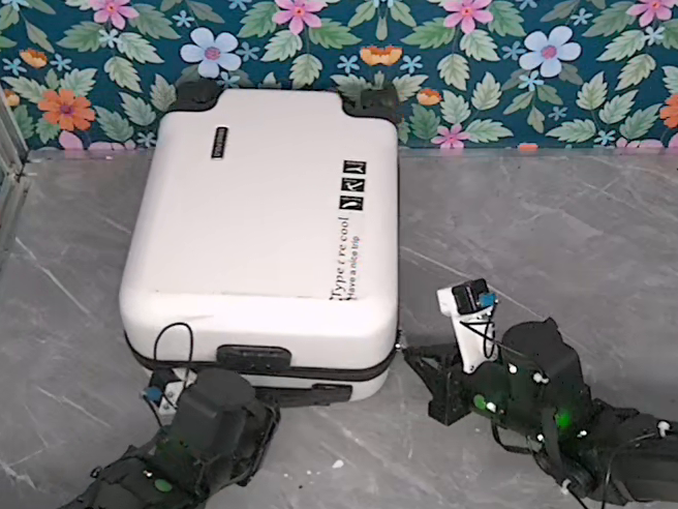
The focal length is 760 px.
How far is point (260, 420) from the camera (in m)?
0.71
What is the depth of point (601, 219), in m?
1.14
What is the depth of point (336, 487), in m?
0.89
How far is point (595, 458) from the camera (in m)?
0.65
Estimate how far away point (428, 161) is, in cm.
121.7
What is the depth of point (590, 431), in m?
0.69
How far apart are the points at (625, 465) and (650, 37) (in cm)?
69.6
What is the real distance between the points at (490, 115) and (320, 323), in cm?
55.9
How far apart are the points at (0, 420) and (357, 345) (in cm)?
46.9
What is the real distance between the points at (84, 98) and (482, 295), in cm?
72.6
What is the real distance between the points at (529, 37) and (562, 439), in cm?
61.2
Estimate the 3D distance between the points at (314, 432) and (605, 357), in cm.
39.4
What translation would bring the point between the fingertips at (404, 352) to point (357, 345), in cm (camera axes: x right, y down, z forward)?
-5.7, -1.8, -6.0
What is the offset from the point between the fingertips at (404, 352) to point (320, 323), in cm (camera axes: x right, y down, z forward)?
-9.5, -4.4, -7.9
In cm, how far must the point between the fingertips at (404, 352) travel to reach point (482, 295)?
14.6
